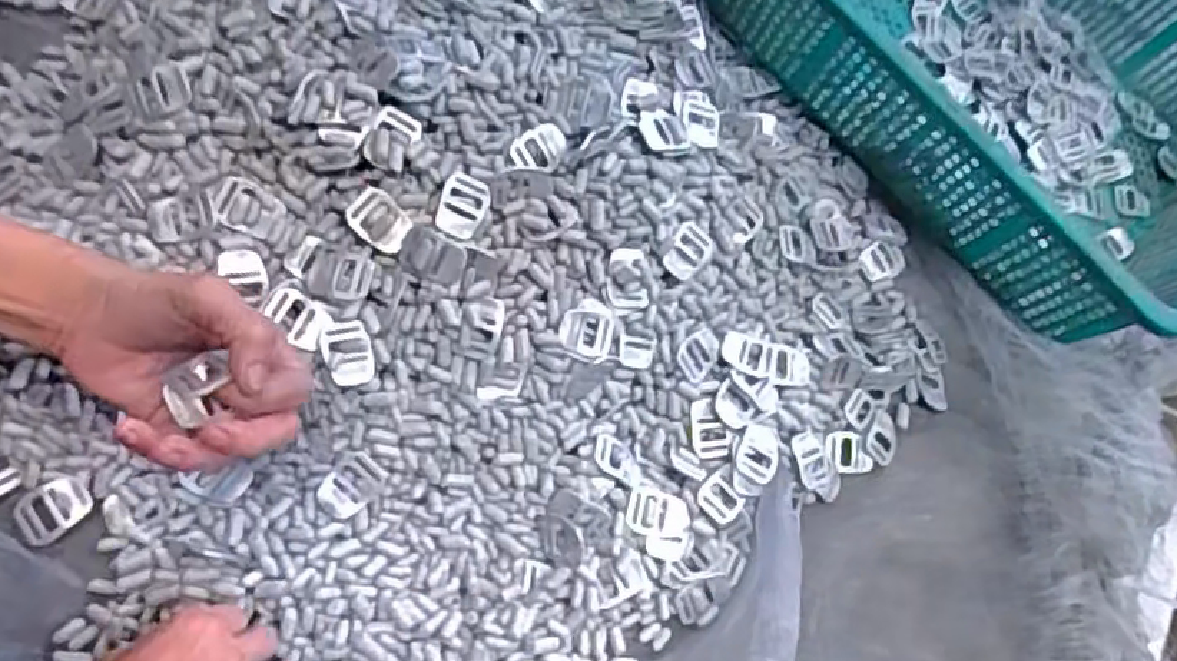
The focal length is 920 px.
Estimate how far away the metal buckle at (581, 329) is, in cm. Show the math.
Endpoints: (600, 302), (576, 354)
Actual span: about 3.7 cm
Apparent span = sqrt((600 - 576)^2 + (354 - 302)^2) = 57 px
Distance from the camera = focal length * actual span / apparent span = 920 * 3.7 / 57 = 59.7 cm
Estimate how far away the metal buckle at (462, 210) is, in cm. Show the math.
Endpoints: (476, 179), (449, 235)
Actual span: about 3.9 cm
Apparent span = sqrt((476 - 449)^2 + (235 - 179)^2) = 62 px
Distance from the camera = focal length * actual span / apparent span = 920 * 3.9 / 62 = 57.9 cm
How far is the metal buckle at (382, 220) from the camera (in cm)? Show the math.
Endpoints: (351, 202), (401, 249)
Actual span: about 4.1 cm
Apparent span = sqrt((401 - 351)^2 + (249 - 202)^2) = 69 px
Distance from the camera = focal length * actual span / apparent span = 920 * 4.1 / 69 = 54.7 cm
